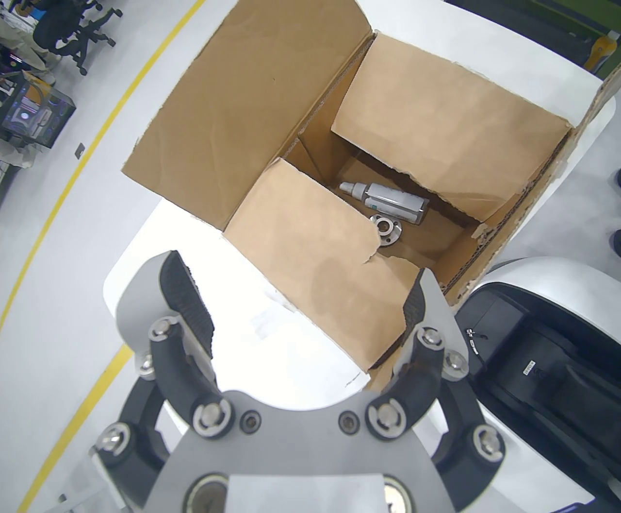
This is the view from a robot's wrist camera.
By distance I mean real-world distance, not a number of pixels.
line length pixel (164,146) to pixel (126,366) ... 1.63 m
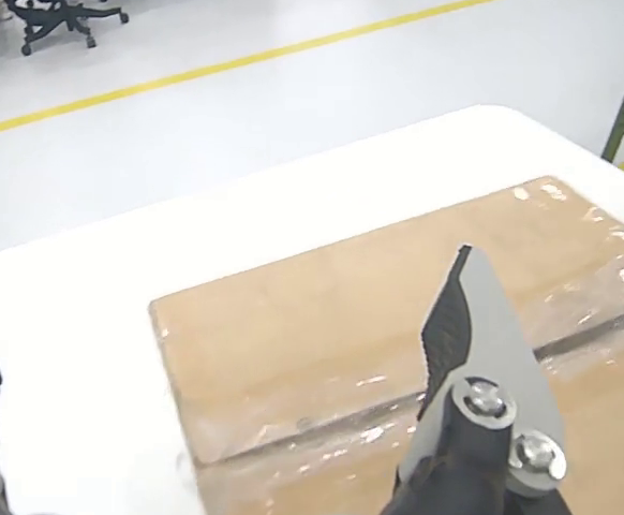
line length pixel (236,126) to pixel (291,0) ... 1.51 m
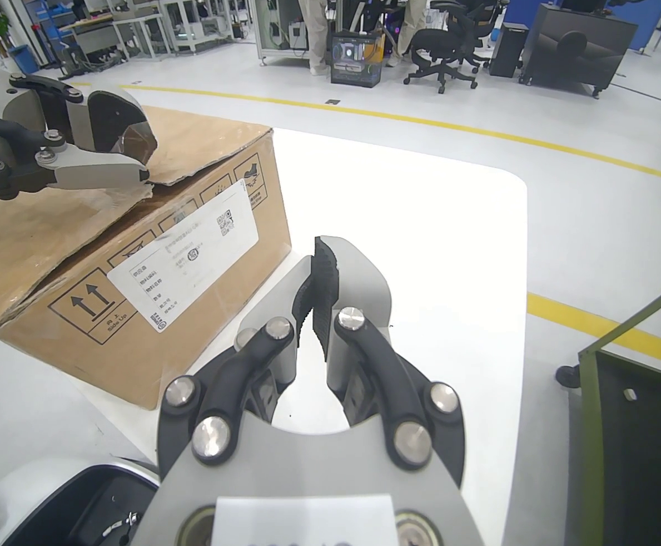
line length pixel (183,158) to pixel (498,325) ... 0.34 m
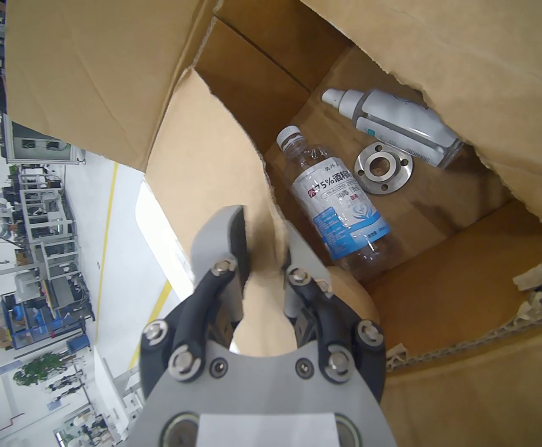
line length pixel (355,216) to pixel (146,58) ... 0.21 m
